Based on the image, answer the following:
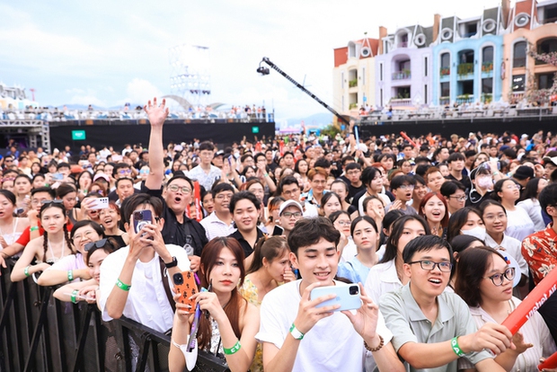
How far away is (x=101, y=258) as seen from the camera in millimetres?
3117

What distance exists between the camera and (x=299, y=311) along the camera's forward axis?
1.70 m

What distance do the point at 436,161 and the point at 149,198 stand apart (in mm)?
8558

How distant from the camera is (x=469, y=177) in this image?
7.20 meters

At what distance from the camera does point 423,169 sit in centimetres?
691

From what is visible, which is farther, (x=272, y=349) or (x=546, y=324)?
(x=546, y=324)

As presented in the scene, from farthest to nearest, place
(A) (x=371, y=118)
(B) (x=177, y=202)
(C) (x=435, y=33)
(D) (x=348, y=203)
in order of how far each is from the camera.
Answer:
(C) (x=435, y=33) > (A) (x=371, y=118) > (D) (x=348, y=203) > (B) (x=177, y=202)

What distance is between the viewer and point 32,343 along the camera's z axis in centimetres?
357

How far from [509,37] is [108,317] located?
3549cm

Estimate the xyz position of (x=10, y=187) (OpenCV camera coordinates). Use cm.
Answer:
(-394, 2, 643)

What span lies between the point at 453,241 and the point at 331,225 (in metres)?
1.29

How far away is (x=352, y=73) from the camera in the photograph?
4034 cm

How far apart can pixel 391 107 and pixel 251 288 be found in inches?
1221

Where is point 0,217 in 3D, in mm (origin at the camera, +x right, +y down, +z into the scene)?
(-2893, 323, 4559)

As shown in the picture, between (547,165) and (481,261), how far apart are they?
4751mm

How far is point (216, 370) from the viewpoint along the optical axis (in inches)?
79.6

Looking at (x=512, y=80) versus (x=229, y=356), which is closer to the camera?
(x=229, y=356)

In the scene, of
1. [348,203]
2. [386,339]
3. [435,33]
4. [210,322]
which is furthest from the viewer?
[435,33]

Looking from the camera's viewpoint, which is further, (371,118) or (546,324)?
(371,118)

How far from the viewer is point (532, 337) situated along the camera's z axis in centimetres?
237

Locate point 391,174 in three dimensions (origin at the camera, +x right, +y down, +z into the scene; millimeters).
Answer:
(1726, -172, 6707)

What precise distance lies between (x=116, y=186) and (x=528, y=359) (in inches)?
207

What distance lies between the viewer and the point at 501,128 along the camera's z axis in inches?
799
